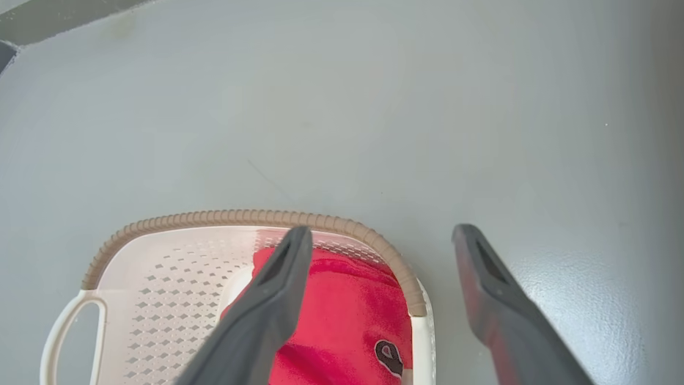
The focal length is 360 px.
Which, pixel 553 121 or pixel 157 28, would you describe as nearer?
pixel 553 121

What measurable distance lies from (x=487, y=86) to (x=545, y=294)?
0.201 m

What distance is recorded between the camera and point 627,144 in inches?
11.13

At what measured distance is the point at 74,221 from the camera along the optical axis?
0.552 metres

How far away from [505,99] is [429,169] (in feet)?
0.322

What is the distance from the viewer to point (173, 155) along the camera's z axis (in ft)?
1.645

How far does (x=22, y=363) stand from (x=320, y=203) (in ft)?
1.698

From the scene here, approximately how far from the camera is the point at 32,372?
0.508 m

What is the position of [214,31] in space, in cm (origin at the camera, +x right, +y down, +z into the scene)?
(-18.1, -23.0, 53.1)

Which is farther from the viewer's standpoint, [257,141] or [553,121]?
[257,141]

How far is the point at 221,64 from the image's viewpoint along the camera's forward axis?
1.666 ft

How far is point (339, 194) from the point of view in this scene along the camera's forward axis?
381mm

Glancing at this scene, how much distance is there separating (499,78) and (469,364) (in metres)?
0.267

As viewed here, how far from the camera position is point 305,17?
466 millimetres

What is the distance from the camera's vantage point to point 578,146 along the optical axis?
29.9 cm

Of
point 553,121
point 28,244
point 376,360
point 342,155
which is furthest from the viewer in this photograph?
point 28,244

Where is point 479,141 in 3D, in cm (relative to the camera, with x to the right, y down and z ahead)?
(13.1, -4.8, 33.6)

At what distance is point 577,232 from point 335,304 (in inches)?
8.18

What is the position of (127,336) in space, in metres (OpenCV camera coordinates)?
(-0.196, 0.132, 0.334)

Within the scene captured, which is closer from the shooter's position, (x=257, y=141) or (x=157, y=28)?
(x=257, y=141)

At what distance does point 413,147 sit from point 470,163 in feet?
0.197

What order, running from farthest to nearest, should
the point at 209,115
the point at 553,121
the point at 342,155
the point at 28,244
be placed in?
the point at 28,244 → the point at 209,115 → the point at 342,155 → the point at 553,121

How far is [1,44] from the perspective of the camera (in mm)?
698
